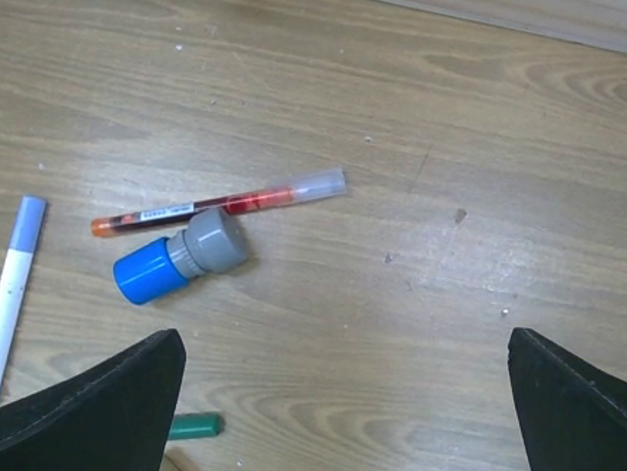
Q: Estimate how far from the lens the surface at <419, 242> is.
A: 31.6 centimeters
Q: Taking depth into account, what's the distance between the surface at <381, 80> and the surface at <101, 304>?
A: 20.2 centimeters
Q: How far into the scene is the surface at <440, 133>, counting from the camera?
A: 32.2 centimeters
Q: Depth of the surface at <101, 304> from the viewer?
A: 32.9 centimeters
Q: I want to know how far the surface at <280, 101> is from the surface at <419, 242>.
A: 11.3 centimeters
